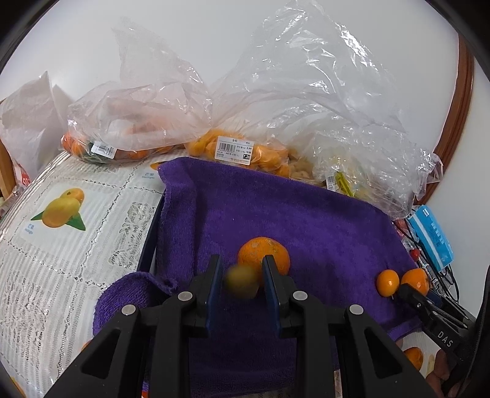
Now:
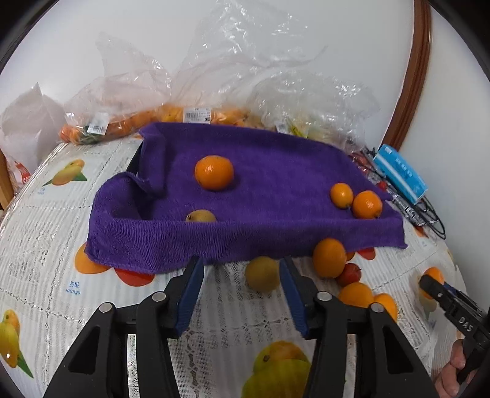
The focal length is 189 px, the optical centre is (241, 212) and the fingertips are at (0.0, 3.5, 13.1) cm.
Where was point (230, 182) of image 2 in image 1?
[282, 278]
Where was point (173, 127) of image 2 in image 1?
[205, 168]
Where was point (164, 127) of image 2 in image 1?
[193, 166]
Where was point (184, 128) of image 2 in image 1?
[220, 171]
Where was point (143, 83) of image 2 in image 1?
[171, 97]
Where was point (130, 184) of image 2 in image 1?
[148, 290]
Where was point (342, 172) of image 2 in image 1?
[385, 243]
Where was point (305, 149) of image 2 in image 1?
[353, 213]
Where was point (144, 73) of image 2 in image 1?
[174, 83]
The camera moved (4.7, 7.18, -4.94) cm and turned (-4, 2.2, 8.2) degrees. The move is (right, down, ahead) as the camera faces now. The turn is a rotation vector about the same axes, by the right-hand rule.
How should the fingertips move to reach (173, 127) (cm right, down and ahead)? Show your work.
Match in image 1: (205, 168)
Lens distortion: too large to triangulate
Estimated depth ~ 24.9 cm
Right of the camera ~ -10.3 cm
Down from the camera ~ -12.7 cm
Offset = (right, down, depth) - fingertips = (-10.3, -12.7, 24.9) - (0.0, 3.5, 13.1) = (-10.3, -16.2, 11.8) cm
Would closing now pinch that exact spot? no
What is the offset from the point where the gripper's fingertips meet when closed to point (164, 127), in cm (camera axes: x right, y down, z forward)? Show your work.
Match in image 1: (193, 166)
Lens distortion: too large to triangulate
Estimated depth ~ 24.4 cm
Right of the camera ~ -11.5 cm
Down from the camera ~ -12.7 cm
Offset = (right, down, depth) - fingertips = (-11.5, -12.7, 24.4) - (0.0, 3.5, 13.1) = (-11.5, -16.2, 11.3) cm
Would closing now pinch that exact spot? no
